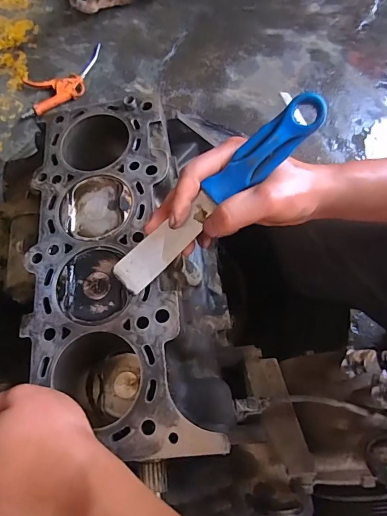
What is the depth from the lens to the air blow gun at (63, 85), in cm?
80.4
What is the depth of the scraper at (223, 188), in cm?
29.4
